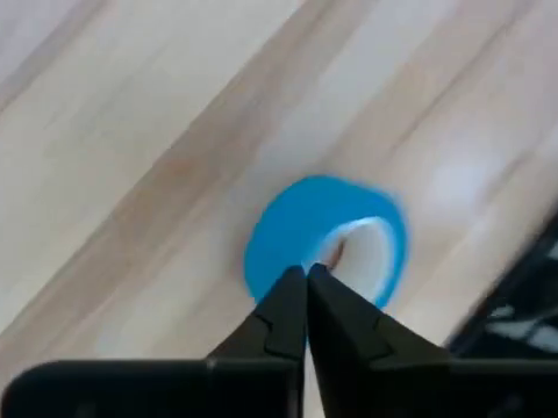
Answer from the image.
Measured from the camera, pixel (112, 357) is 14.0 centimeters away.
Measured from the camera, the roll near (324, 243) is 12.8 centimeters away.
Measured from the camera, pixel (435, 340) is 21.2 centimeters away.
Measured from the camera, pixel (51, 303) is 12.6 centimeters away.
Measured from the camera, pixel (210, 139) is 13.4 centimeters away.
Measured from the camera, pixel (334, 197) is 14.0 centimeters away.
